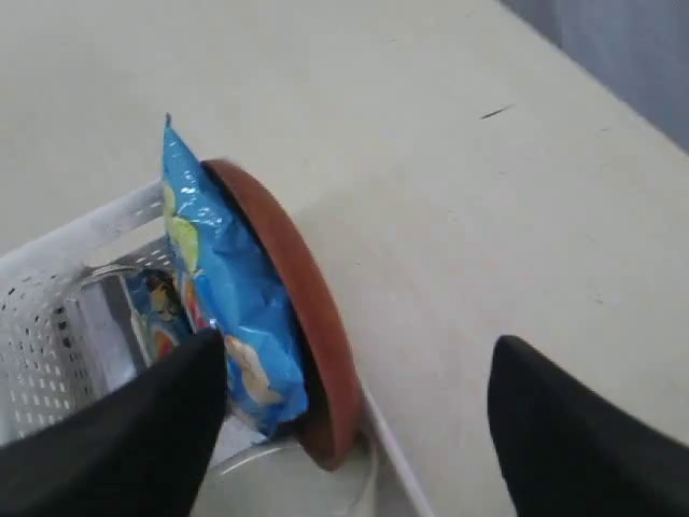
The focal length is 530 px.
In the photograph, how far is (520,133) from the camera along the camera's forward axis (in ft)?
1.164

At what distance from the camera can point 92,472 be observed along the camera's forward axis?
0.062 m

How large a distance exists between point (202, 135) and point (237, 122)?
1.04 inches

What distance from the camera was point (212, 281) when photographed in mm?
208

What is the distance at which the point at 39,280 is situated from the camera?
26.7 centimetres

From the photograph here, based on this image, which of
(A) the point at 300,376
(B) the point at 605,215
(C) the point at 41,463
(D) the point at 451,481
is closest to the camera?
(C) the point at 41,463

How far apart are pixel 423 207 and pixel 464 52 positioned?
129mm

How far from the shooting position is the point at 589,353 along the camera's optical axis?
11.59 inches

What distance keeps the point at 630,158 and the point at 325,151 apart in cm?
19.6

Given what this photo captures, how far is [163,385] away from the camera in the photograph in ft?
0.292

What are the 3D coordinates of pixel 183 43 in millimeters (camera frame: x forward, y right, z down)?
(421, -126, -153)

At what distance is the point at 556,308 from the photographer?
1.003ft

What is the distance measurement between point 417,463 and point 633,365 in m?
0.129

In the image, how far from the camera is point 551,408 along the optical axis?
0.087 m

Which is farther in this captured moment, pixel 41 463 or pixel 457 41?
pixel 457 41

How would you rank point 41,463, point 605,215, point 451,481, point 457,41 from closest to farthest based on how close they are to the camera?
point 41,463 < point 451,481 < point 605,215 < point 457,41

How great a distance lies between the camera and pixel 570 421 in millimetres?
81

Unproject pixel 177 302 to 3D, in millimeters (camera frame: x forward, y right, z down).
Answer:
(282, -88, 34)

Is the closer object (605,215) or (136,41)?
(605,215)

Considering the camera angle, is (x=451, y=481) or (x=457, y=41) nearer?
(x=451, y=481)

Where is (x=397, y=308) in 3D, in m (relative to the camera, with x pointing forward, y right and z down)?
(0.316, 0.032, 0.042)

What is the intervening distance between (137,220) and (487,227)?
203 millimetres

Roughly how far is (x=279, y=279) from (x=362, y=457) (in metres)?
0.133
